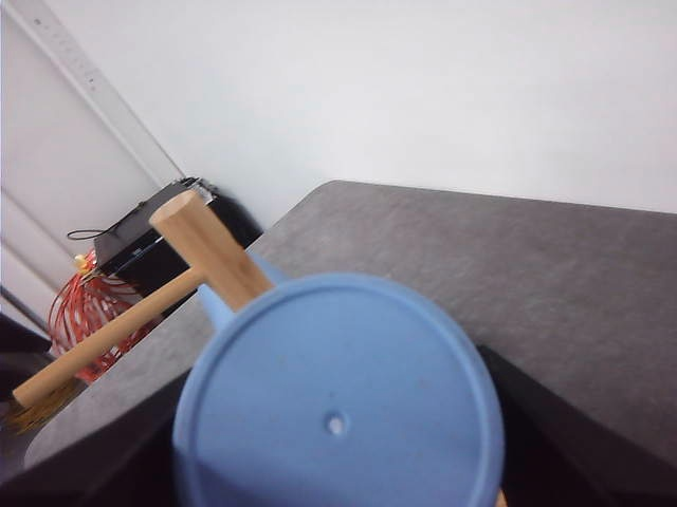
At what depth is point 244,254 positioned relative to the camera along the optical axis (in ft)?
0.818

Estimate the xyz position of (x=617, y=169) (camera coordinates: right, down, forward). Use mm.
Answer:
(301, -92, 537)

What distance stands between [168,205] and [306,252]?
2.098 feet

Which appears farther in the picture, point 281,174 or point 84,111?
point 84,111

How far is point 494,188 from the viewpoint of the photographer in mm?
706

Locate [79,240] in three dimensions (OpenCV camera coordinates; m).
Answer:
(-1.261, -0.056, 2.265)

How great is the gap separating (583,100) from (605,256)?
169 mm

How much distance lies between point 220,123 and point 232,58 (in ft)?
1.176

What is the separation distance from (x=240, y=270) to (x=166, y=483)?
16.7cm

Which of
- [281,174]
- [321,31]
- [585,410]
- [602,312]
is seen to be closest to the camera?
[585,410]

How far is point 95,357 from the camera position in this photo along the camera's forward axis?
0.233 metres

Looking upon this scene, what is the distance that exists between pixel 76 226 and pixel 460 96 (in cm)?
214.5

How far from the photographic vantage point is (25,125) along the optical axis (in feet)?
6.641

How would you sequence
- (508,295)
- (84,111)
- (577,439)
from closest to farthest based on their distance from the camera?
(577,439)
(508,295)
(84,111)

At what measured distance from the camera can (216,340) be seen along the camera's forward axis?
8.9 centimetres

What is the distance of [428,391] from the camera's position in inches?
3.37

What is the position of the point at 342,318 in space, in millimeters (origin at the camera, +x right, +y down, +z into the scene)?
(-1, 13, 90)

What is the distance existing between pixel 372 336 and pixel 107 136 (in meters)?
2.385

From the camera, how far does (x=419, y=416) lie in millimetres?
84

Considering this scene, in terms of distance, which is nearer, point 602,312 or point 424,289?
point 602,312

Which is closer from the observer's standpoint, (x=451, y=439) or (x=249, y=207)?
(x=451, y=439)

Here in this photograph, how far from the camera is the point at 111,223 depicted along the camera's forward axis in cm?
229.2

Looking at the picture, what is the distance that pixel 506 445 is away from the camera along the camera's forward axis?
0.093 meters
